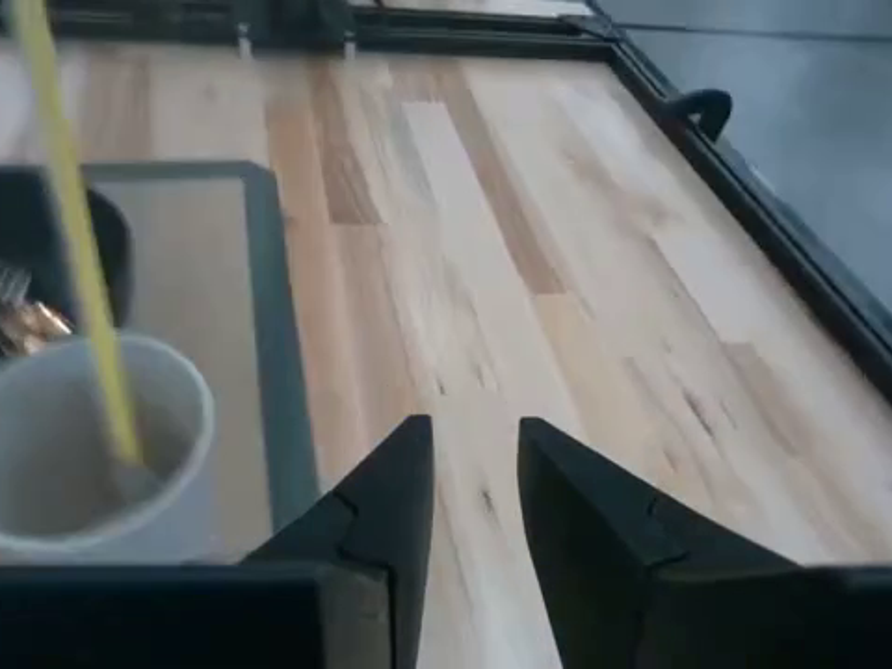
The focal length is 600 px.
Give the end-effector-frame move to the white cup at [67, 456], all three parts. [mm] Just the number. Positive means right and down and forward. -152, 72, 111
